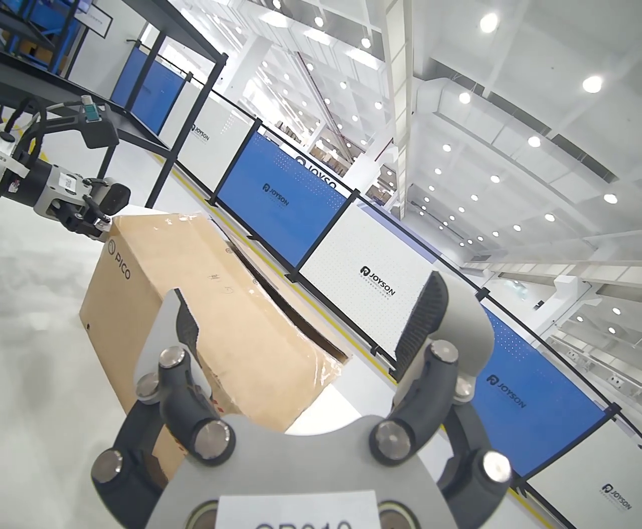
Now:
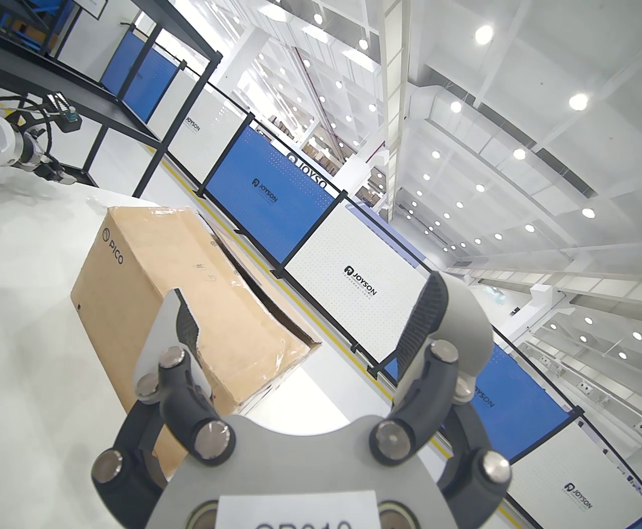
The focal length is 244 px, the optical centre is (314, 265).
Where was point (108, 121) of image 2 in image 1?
[117, 133]
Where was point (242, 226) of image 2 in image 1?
[255, 231]
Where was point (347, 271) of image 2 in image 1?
[363, 272]
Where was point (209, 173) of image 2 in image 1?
[220, 180]
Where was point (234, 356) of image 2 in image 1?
[258, 381]
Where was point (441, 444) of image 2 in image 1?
hidden
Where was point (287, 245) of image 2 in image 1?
[300, 248]
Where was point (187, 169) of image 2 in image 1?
[198, 178]
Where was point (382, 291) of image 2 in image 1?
[401, 291]
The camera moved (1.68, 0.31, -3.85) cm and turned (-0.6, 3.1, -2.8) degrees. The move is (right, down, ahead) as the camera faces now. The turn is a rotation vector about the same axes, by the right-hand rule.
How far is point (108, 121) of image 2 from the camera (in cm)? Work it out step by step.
Same point in image 1: (117, 133)
Lens distortion: too large to triangulate
Depth by eye ≈ 66.1 cm
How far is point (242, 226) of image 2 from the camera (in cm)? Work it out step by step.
Same point in image 1: (255, 231)
Lens distortion: small
Corrected for the turn = (255, 231) rotated by (0.6, -3.1, 2.8) degrees = (243, 225)
Shift in x = 243 - 242 = 1 px, too small to triangulate
Depth by eye ≈ 286.6 cm
